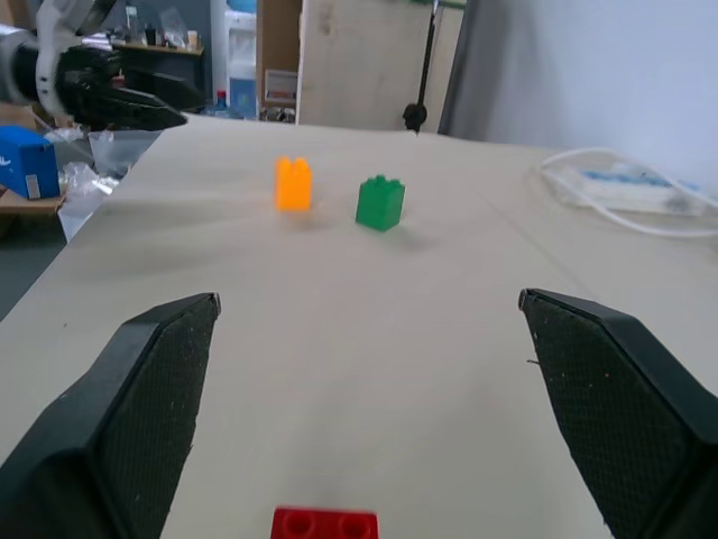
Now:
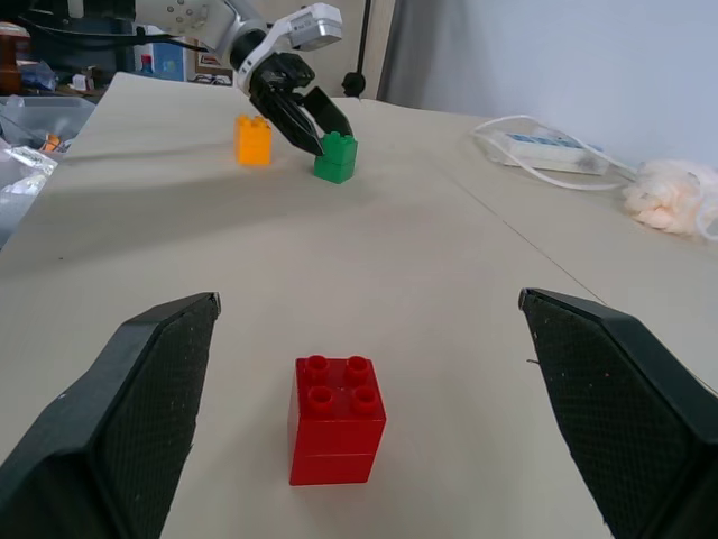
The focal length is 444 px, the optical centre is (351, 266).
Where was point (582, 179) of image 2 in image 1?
[671, 222]
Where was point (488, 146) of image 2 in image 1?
[556, 185]
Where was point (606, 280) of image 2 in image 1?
[704, 361]
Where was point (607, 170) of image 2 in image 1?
[703, 211]
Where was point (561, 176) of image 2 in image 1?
[644, 219]
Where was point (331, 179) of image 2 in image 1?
[374, 226]
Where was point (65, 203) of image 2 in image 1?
[90, 254]
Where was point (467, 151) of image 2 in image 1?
[532, 189]
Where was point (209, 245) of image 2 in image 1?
[226, 305]
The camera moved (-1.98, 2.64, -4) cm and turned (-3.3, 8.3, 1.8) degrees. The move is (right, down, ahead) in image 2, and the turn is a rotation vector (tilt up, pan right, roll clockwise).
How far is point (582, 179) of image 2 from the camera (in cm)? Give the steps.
In image 1: (671, 222)
Lens distortion: small
With the camera's turn undone = (671, 222) rotated by (3.3, -8.3, -1.8) degrees = (582, 193)
Disparity in y = 193 - 179 = 14 px
Pixels from centre = 193 - 266 = -73 px
Depth = (focal length × move down - pixels from centre × move ahead) / disparity = (444 × 2.64 - (-73) × (-4)) / 14 = (1172.16 - 292) / 14 = 880.16 / 14 = 62.9 cm
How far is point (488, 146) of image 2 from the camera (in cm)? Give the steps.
In image 1: (556, 185)
Lens distortion: small
With the camera's turn undone = (556, 185) rotated by (3.3, -8.3, -1.8) degrees = (481, 158)
Disparity in y = 158 - 146 = 12 px
Pixels from centre = 158 - 266 = -108 px
Depth = (focal length × move down - pixels from centre × move ahead) / disparity = (444 × 2.64 - (-108) × (-4)) / 12 = (1172.16 - 432) / 12 = 740.16 / 12 = 61.7 cm
